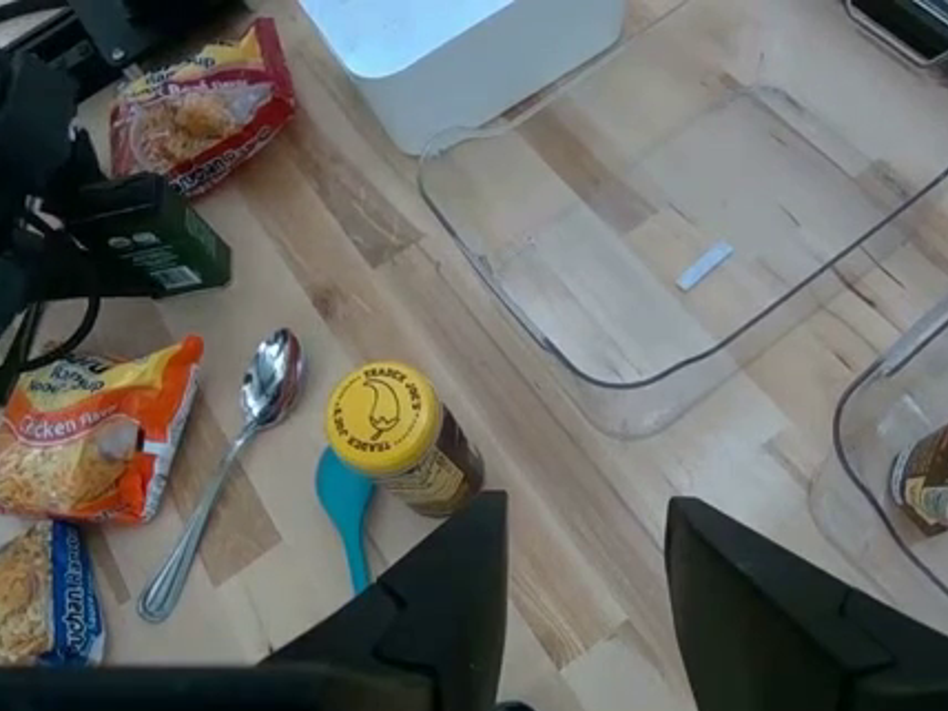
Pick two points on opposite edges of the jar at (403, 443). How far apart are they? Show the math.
Real span ≈ 4.1 cm
Opposite edges: (371, 476), (441, 405)
Apparent span = sqrt((441 - 371)^2 + (476 - 405)^2) = 100 px
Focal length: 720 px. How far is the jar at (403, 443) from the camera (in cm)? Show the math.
Depth = focal length * real span / apparent span = 720 * 4.1 / 100 = 29.5 cm
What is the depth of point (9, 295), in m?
0.37
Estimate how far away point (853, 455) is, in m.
0.37
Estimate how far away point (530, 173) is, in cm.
46.8
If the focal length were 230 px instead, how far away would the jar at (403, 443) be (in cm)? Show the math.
Depth = focal length * real span / apparent span = 230 * 4.1 / 100 = 9.4 cm
